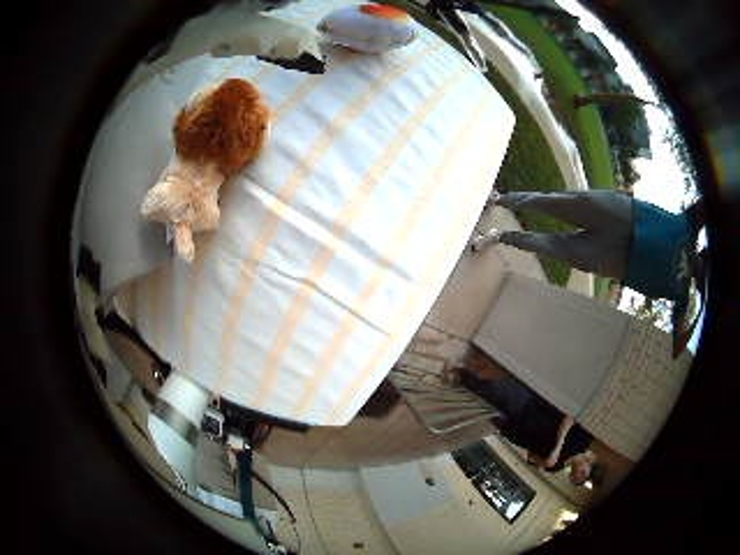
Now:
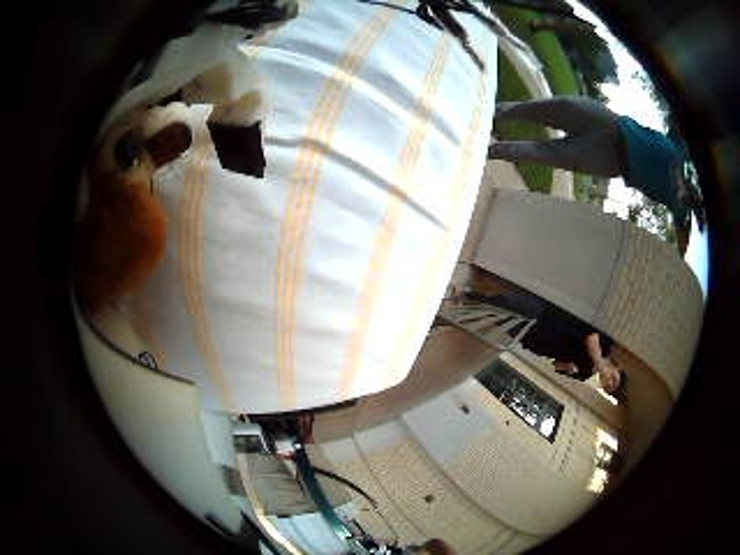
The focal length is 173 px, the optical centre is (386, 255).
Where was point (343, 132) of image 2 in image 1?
[325, 277]
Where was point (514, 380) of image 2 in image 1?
[491, 464]
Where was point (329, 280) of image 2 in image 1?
[302, 348]
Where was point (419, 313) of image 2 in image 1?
[361, 384]
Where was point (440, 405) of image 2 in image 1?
[404, 472]
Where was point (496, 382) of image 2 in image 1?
[472, 463]
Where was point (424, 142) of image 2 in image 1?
[380, 282]
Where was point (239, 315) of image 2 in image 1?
[250, 347]
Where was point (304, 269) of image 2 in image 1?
[290, 339]
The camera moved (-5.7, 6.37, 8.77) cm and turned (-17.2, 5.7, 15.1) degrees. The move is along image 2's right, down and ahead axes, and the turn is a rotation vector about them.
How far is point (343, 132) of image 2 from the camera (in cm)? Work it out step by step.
Match in image 1: (325, 277)
Lens distortion: too large to triangulate
Depth by eye: about 9.0 cm
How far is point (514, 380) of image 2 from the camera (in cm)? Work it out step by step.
Match in image 1: (491, 464)
Lens distortion: too large to triangulate
Depth by eye: about 355.9 cm
